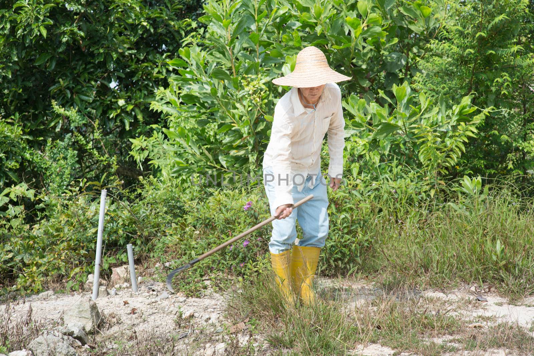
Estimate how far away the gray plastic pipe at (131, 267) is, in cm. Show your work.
Opposite edges: (129, 243), (135, 292)
Real span ~ 37.3 cm
Span in the image = sqrt((135 - 129)**2 + (292 - 243)**2) = 49 px
Focal length ~ 990 px
Depth = focal length * real span / span in the image = 990 * 37.3 / 49 = 753.6 cm
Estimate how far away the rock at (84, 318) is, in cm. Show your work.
Opposite edges: (64, 312), (97, 326)
Real span ~ 22.4 cm
Span in the image = sqrt((97 - 64)**2 + (326 - 312)**2) = 36 px
Depth = focal length * real span / span in the image = 990 * 22.4 / 36 = 616.0 cm
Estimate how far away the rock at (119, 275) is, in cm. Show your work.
Opposite edges: (128, 264), (112, 285)
Real span ~ 21.0 cm
Span in the image = sqrt((128 - 112)**2 + (285 - 264)**2) = 26 px
Depth = focal length * real span / span in the image = 990 * 21.0 / 26 = 799.6 cm
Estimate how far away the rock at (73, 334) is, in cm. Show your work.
Opposite edges: (61, 327), (87, 342)
Real span ~ 17.8 cm
Span in the image = sqrt((87 - 61)**2 + (342 - 327)**2) = 30 px
Depth = focal length * real span / span in the image = 990 * 17.8 / 30 = 587.4 cm
